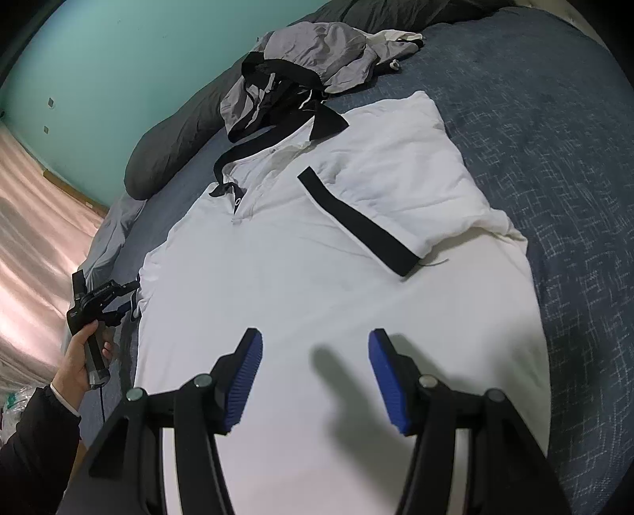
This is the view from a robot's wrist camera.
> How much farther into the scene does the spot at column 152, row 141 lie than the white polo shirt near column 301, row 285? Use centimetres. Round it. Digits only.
62
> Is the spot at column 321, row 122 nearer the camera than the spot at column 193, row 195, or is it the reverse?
spot at column 321, row 122
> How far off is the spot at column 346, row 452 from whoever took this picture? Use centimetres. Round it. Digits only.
11
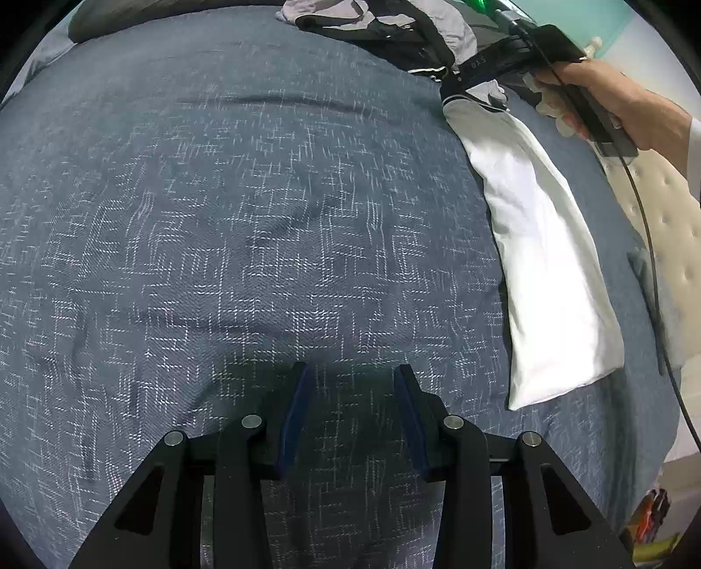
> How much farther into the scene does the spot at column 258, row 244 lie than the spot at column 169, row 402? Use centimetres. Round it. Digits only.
4
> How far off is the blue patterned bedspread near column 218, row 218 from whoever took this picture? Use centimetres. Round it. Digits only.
13
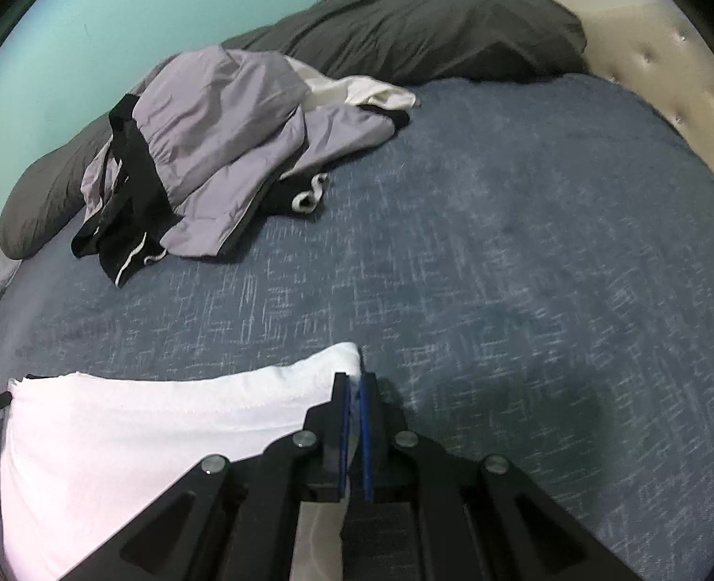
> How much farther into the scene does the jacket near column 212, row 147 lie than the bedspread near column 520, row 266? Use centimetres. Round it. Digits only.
9
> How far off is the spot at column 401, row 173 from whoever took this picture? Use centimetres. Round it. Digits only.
23
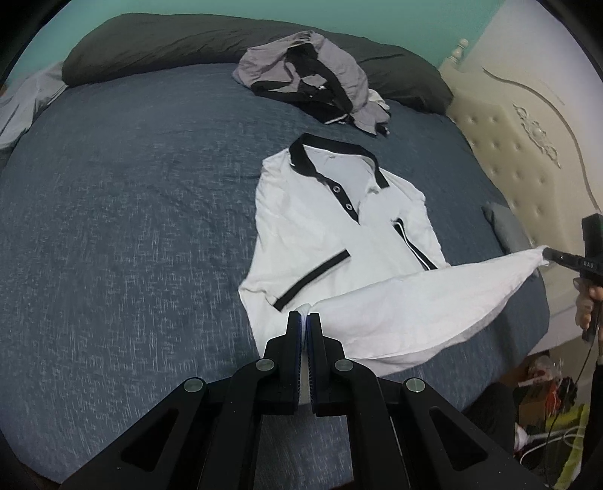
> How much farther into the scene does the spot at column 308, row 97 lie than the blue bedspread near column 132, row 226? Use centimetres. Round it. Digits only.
26
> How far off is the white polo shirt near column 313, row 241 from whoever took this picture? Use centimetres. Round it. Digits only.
38
